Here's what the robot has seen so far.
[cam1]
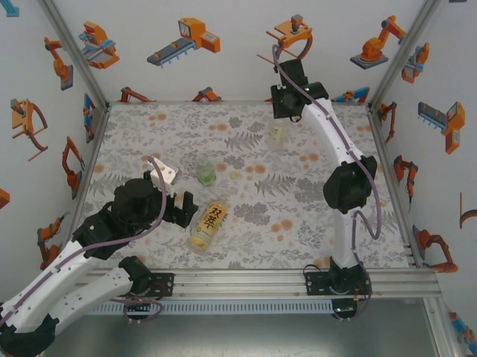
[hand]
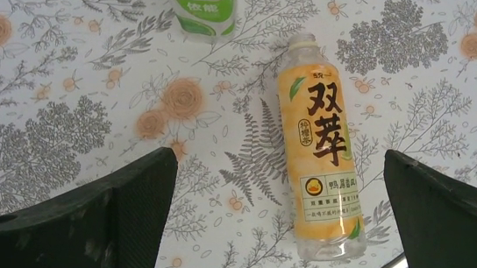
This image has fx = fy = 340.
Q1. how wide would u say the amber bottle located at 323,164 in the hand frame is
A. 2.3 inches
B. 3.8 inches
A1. A

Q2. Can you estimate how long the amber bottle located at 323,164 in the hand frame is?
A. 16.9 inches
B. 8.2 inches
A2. B

